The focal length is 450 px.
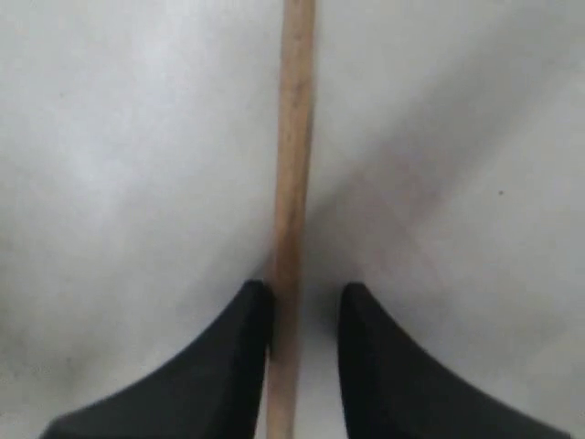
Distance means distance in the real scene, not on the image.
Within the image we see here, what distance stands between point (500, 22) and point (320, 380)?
100mm

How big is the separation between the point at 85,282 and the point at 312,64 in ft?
0.258

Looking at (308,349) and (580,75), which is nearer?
(580,75)

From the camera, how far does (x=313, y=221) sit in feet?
0.365

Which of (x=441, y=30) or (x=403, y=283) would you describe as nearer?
(x=441, y=30)

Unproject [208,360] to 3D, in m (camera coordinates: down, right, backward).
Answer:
(0.027, -0.014, -0.077)

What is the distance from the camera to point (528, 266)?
0.116 meters

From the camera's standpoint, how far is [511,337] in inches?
4.84

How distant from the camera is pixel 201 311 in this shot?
120 mm

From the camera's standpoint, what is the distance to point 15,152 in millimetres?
105

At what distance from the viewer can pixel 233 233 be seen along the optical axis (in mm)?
112

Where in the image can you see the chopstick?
[294,138]

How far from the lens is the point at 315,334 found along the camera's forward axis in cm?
12.2

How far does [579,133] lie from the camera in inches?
4.10

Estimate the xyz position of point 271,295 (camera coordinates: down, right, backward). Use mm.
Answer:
(24, -5, -117)

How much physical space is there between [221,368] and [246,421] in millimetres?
28

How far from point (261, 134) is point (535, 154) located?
0.064 m
